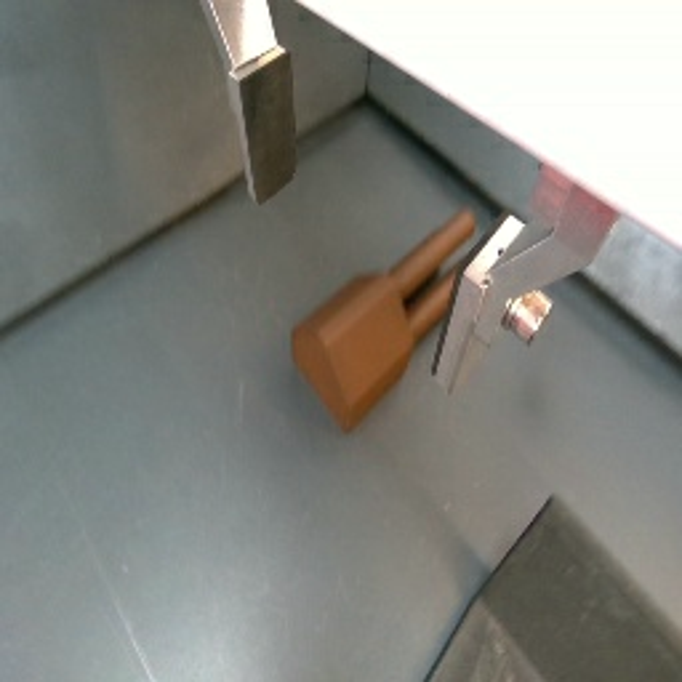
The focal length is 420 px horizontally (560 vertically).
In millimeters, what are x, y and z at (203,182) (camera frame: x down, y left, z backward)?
(-68, 74, -238)

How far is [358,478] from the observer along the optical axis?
0.18 m

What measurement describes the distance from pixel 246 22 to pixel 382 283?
9.1 centimetres

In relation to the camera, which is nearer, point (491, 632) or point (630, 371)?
point (491, 632)

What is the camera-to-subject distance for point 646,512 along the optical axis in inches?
7.22

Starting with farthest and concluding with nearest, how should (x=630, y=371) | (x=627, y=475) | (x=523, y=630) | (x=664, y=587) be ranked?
(x=630, y=371) > (x=627, y=475) > (x=664, y=587) > (x=523, y=630)

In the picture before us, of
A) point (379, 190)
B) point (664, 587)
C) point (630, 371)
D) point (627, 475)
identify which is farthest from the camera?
point (379, 190)

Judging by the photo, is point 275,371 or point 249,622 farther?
point 275,371

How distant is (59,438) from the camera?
0.588 ft

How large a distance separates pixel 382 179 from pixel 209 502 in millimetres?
181

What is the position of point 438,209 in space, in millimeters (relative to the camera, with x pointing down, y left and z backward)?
(-62, -66, -260)

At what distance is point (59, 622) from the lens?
0.491 ft

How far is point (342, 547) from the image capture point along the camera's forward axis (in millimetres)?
168

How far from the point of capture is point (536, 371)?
21.2cm

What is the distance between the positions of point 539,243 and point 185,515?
14.9 centimetres

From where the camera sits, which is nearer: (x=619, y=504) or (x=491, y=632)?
(x=491, y=632)

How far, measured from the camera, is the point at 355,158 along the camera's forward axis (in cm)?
27.6

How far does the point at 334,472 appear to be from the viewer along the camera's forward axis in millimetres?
182

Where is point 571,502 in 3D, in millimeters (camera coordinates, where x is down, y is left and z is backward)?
(54, -106, -183)

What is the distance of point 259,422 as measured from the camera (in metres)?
0.19

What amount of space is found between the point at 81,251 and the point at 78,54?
7.1cm

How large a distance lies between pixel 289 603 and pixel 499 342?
142 millimetres

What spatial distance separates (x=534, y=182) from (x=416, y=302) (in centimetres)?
10.0
